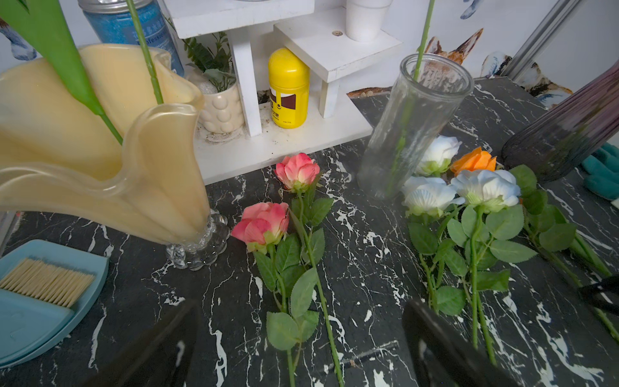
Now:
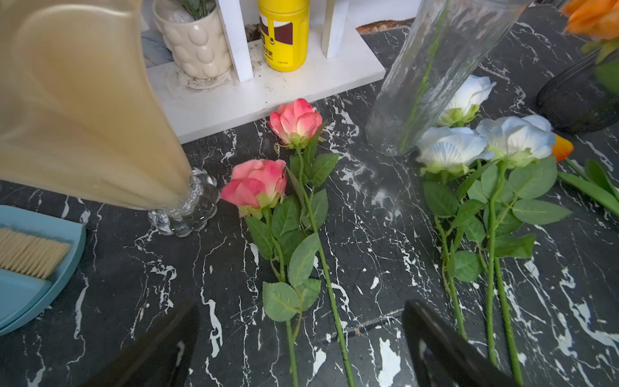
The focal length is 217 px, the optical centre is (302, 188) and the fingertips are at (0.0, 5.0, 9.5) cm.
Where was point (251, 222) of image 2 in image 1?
[258, 256]
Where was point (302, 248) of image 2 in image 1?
[302, 281]
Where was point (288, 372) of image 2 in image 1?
out of view
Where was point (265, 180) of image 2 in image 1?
[271, 220]
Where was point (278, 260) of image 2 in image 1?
[280, 292]
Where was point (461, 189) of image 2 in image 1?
[439, 229]
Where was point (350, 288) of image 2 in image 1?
[346, 321]
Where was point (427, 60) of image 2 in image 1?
[401, 127]
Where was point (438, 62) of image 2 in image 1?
[408, 130]
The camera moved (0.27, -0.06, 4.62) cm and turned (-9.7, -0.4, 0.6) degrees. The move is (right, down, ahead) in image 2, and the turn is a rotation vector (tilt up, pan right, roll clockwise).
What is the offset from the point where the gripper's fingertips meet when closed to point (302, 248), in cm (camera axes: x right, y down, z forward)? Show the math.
Same point in image 1: (302, 281)
Lens distortion: small
Without the rotation = (302, 281) rotated by (9.7, 0.4, -0.6) degrees = (304, 240)
Shift in y = 240 - 248 = -8 px, too small to triangulate
Depth ≈ 24.8 cm
Right of the camera ≈ -0.1 cm
Down from the camera ≈ 6.4 cm
Offset = (right, down, depth) - fingertips = (-0.1, 6.4, 24.8) - (0.0, 5.0, 9.5) = (-0.1, 1.4, 15.3) cm
Is that point where the fingertips would close? no
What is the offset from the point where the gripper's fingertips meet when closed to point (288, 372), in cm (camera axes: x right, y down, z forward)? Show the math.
Same point in image 1: out of view, so can't triangulate
Depth ≈ 22.3 cm
Right of the camera ≈ -1.5 cm
Down from the camera ≈ 17.7 cm
Offset = (right, down, depth) - fingertips = (-1.5, 17.7, 22.3) - (0.0, 5.0, 9.5) = (-1.5, 12.7, 12.8) cm
Is that point where the fingertips would close? no
